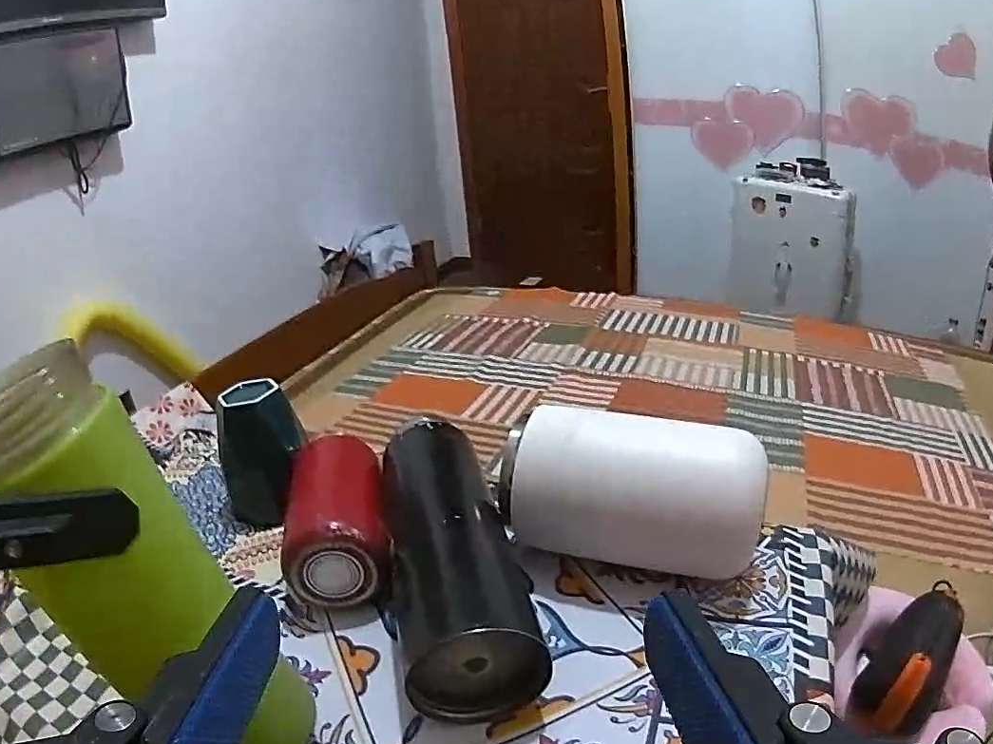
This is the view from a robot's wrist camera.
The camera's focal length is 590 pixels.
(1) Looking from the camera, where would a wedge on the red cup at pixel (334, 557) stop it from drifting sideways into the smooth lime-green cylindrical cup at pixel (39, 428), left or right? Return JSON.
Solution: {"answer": "left"}
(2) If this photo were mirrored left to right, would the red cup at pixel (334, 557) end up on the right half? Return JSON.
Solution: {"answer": "yes"}
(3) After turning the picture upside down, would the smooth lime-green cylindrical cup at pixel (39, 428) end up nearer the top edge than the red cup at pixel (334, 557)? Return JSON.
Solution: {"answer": "no"}
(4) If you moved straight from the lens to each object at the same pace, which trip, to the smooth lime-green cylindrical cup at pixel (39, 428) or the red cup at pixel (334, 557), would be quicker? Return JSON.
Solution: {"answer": "the smooth lime-green cylindrical cup"}
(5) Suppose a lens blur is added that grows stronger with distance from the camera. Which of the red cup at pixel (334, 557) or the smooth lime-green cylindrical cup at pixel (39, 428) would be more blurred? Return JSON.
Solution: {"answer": "the red cup"}
